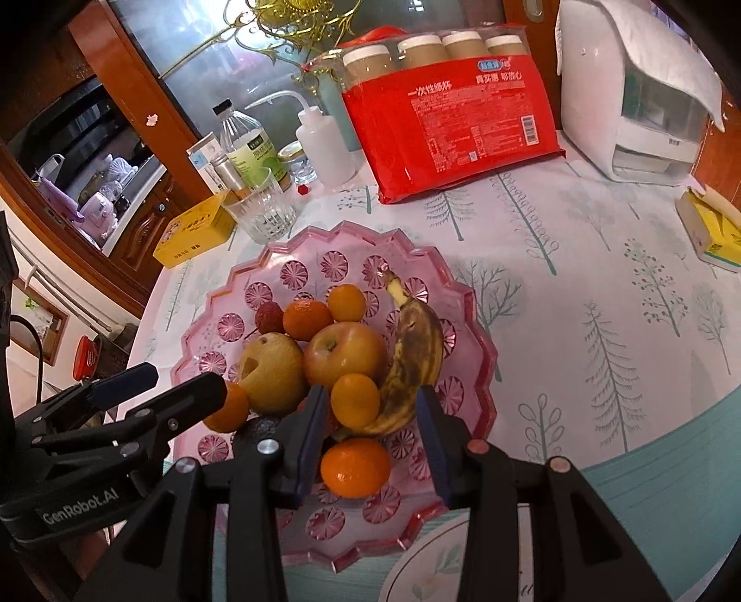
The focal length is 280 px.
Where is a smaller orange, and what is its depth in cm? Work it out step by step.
Location: (346, 302)
Endpoints: (327, 302), (365, 302)
Span in pixels = 365 − 327 = 38 px
Physical span ≈ 3.3 cm
Distance = focal length × physical span / span in pixels = 280 × 3.3 / 38 = 24.3 cm
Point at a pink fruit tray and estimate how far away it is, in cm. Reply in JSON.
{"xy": [333, 529], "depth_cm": 14.6}
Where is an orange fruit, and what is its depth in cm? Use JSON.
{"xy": [356, 467], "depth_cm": 15.2}
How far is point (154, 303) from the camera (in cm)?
42.1
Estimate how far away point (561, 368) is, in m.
0.20
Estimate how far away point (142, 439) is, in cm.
6.4
